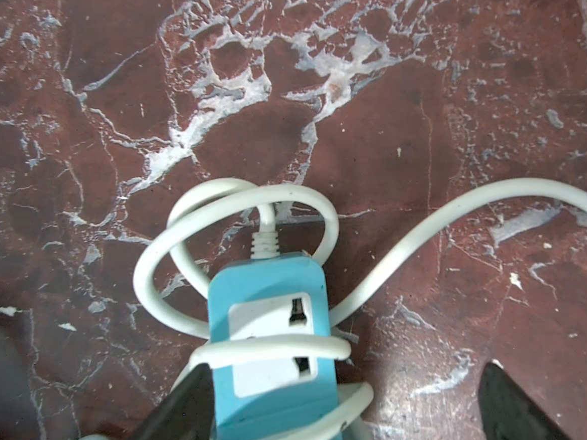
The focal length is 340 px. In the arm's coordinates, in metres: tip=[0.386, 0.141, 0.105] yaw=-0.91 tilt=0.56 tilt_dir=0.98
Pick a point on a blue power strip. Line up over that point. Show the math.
Blue power strip: pixel (269, 294)
Spot straight below the gripper: (377, 300)
Error right in the image ≈ -0.040 m
Error up in the image ≈ 0.012 m
Image right, in the arm's axes = (cos(yaw), sin(yaw)) = (cos(-0.91), sin(-0.91)) = (0.614, -0.790)
Image up, in the arm's axes = (-sin(yaw), cos(yaw)) = (0.790, 0.614)
Move = error right × image right + error up × image up = -0.040 × (0.614, -0.790) + 0.012 × (0.790, 0.614) = (-0.015, 0.039) m
Target = tip + move = (0.386, 0.141) + (-0.015, 0.039) = (0.371, 0.180) m
Distance to move = √((-0.015)² + 0.039²) = 0.042 m
Lined up before moving (within 0.02 m)? 0.042 ≥ 0.02, so no
